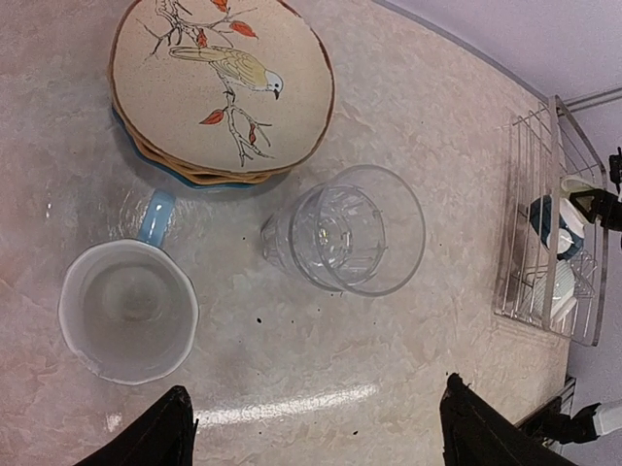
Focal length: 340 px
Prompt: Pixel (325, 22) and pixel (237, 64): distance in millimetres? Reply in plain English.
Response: They're about 183 mm apart.

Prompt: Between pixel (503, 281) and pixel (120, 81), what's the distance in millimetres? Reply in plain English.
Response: They're about 571 mm apart.

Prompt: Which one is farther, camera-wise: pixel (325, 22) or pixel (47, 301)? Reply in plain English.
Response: Pixel (325, 22) lies farther out.

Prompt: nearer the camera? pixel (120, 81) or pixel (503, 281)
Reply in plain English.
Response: Going with pixel (120, 81).

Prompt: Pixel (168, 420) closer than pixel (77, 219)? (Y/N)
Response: Y.

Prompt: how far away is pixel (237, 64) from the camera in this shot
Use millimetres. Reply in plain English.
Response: The depth is 266 mm.

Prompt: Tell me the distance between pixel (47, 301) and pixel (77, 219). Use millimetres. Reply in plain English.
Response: That's roughly 76 mm.

